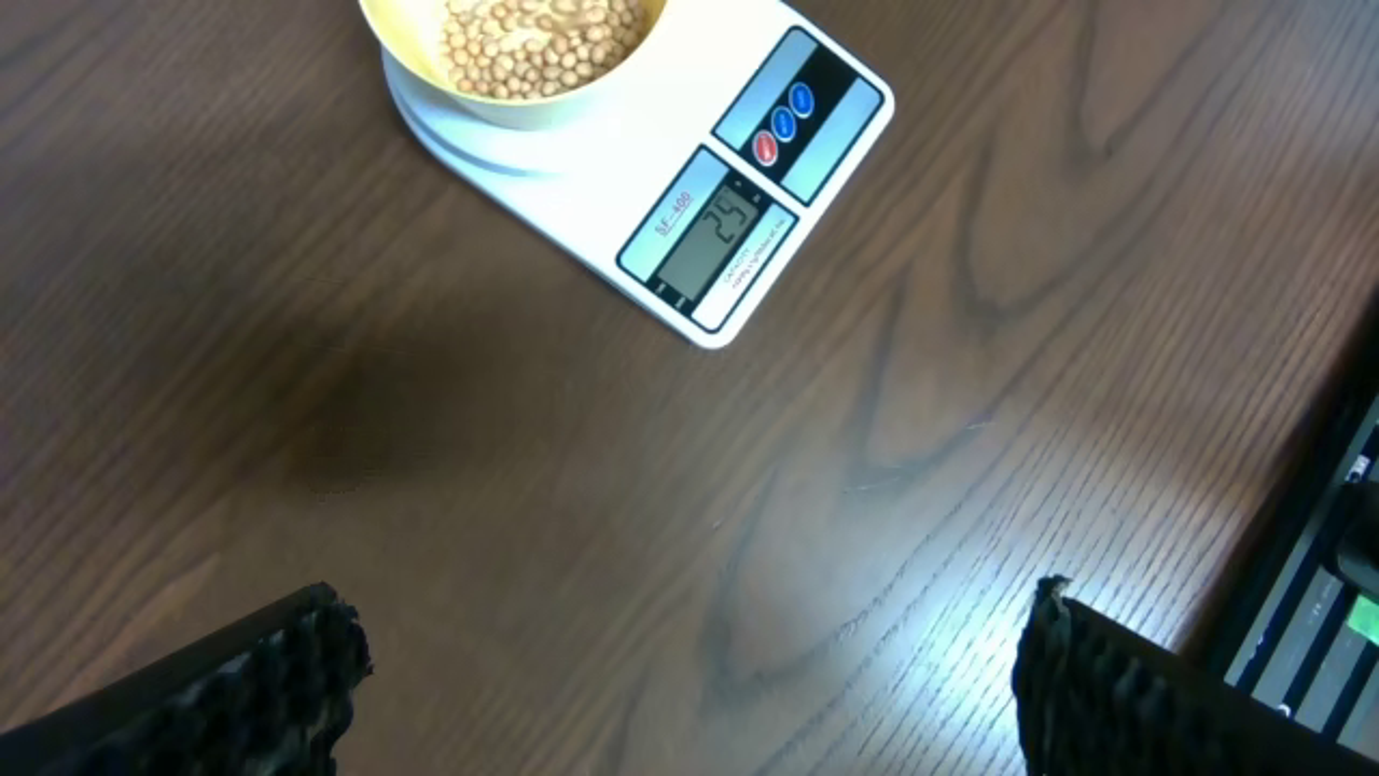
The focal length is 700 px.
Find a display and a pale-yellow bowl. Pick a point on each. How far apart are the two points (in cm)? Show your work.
Display: at (729, 214), depth ≈ 31.2 cm
Pale-yellow bowl: at (556, 108), depth ≈ 25.9 cm
Offset across the image ≈ 7.1 cm
Depth offset = 31.2 - 25.9 = 5.3 cm
Distance = √(offset across the image² + depth offset²) = √(7.1² + 5.3²) = 8.9 cm
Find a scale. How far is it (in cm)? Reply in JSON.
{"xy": [681, 184], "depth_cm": 31.0}
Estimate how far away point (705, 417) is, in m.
0.319
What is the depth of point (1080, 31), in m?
0.350
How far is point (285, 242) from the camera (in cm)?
32.2
